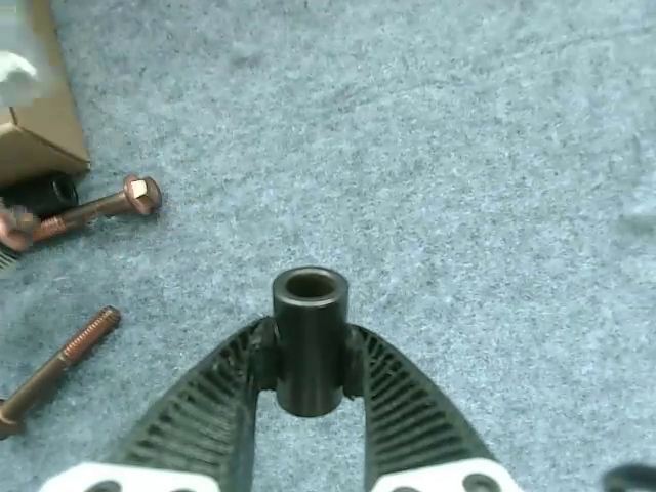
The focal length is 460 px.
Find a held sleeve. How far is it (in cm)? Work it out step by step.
Pixel: (311, 359)
Endpoints: (309, 265), (314, 416)
Size in the image = √((314 - 309)² + (416 - 265)²) = 151 px
Actual size ≈ 3.8 cm
Distance from the camera = focal length · actual size / size in the image = 460 · 3.8 / 151 = 11.6 cm
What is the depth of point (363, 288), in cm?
21.7
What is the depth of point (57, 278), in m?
0.223
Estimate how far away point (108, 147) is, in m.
0.231
